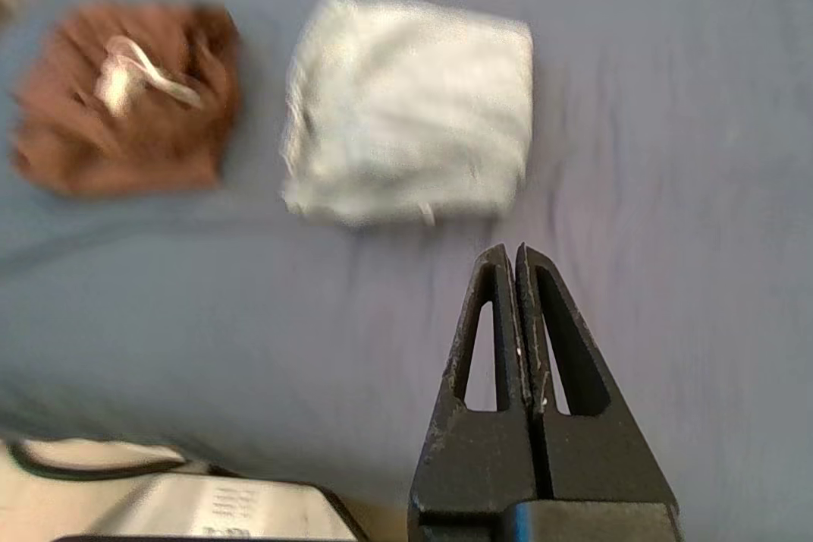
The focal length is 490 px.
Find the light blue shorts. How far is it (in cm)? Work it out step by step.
Position in the image: (411, 109)
Edge pixels: (287, 104), (532, 126)
Span in pixels = √((532 − 287)² + (126 − 104)²) = 246 px
Real span ≈ 25.6 cm
Distance = focal length × real span ÷ span in pixels = 490 × 25.6 ÷ 246 = 51.0 cm
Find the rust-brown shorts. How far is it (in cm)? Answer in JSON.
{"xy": [125, 102], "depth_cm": 51.0}
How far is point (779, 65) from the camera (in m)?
0.571
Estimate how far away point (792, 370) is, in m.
0.457
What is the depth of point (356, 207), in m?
0.486
